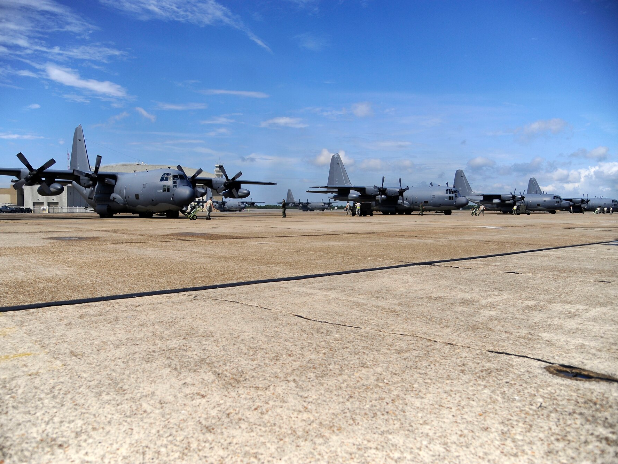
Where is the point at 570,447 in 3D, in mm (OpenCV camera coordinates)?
(1136, 938, 1876)

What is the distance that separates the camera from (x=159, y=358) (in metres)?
2.83

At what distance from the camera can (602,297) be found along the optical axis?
4.98 metres

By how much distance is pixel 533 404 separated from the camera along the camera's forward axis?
88.8 inches

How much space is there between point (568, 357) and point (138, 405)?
279cm

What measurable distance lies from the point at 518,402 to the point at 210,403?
64.3 inches

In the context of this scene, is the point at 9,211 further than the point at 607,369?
Yes

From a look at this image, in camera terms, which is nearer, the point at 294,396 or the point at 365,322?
the point at 294,396

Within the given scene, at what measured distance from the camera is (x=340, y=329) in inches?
140

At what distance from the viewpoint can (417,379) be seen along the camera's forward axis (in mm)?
2560

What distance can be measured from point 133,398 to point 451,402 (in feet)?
5.55

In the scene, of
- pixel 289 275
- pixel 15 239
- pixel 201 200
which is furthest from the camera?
pixel 201 200

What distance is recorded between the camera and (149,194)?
26.2 m

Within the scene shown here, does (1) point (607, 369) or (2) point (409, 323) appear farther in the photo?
(2) point (409, 323)

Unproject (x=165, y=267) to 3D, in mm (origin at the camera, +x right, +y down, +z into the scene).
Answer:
(-2336, 580, 6819)

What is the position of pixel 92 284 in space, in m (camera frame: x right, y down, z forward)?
(-2.75, 0.67, 5.31)

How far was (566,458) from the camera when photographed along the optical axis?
1806mm

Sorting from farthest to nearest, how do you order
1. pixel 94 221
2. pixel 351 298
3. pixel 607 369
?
pixel 94 221, pixel 351 298, pixel 607 369

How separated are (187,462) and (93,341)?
1.80 m

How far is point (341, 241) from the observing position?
12.2m

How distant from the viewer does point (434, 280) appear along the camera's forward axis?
6.00 m

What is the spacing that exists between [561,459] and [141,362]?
7.72ft

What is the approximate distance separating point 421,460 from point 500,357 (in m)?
1.45
